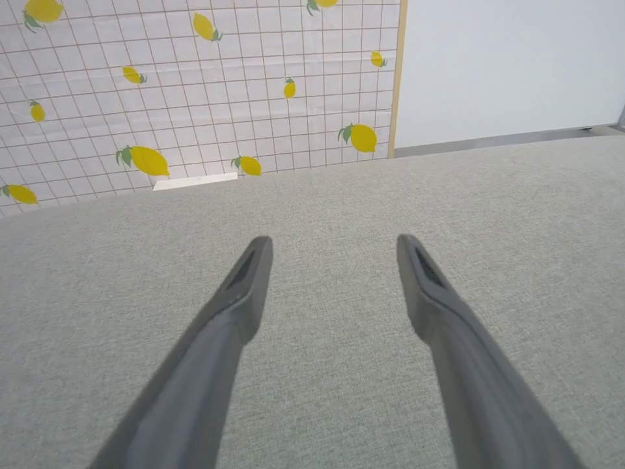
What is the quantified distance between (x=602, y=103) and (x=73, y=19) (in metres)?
1.810

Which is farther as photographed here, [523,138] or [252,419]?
[523,138]

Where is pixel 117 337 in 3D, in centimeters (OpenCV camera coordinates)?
(-12.7, 6.7, 20.9)

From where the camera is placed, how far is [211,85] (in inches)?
29.90

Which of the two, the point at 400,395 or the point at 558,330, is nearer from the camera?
the point at 400,395

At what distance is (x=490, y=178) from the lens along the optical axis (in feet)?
1.183

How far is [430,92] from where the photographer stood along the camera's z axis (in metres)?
1.065

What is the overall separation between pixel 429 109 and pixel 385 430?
1155 millimetres

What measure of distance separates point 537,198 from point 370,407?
11.17 inches

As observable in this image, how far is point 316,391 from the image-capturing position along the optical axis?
6.89 inches

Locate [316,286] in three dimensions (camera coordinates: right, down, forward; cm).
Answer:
(0.3, 3.8, 23.2)

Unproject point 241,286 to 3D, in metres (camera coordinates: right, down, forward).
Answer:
(-0.019, 0.014, 0.085)

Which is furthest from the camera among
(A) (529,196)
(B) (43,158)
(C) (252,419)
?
(B) (43,158)

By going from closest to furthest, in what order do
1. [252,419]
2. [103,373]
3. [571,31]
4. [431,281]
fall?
[431,281] → [252,419] → [103,373] → [571,31]

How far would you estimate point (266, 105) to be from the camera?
813 millimetres

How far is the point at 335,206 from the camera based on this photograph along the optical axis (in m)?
0.321

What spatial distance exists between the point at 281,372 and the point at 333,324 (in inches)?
1.72

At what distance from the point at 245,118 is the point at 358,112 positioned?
1.021 ft

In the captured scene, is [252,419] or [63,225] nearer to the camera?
[252,419]

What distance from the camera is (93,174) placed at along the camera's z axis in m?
0.828

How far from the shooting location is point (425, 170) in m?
0.390

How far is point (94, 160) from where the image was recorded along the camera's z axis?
0.807 meters

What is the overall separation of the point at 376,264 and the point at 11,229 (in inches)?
15.15
